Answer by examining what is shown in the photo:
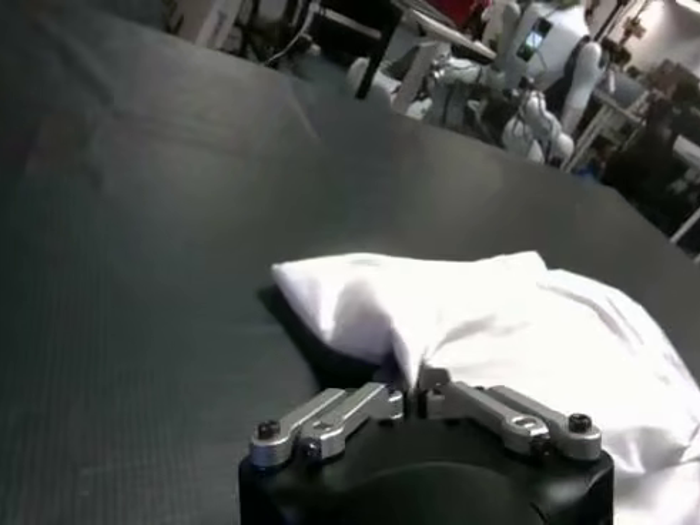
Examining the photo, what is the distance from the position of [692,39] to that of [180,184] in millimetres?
5595

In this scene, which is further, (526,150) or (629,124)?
(629,124)

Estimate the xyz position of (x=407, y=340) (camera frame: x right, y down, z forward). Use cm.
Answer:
(3.0, 4.1, 24.4)

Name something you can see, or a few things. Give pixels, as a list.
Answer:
- T-shirt (533, 328)

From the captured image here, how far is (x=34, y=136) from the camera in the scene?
28.5 centimetres

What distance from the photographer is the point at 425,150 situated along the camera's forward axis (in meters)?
0.549

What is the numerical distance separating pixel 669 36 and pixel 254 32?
4.280 m

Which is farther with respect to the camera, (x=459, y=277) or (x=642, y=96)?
(x=642, y=96)

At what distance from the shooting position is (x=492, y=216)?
48.7 cm

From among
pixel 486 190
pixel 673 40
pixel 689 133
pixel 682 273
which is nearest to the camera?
pixel 486 190

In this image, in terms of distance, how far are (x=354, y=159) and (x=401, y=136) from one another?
128 millimetres

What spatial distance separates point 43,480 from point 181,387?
5.5cm

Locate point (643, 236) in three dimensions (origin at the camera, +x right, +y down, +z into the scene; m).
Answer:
(0.462, -0.042, 0.696)

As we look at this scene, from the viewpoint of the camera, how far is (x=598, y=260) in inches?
20.91

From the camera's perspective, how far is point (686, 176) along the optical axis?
126.86 inches

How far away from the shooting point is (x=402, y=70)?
297.0 cm

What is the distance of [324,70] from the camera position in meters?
3.366

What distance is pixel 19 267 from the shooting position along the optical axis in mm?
217
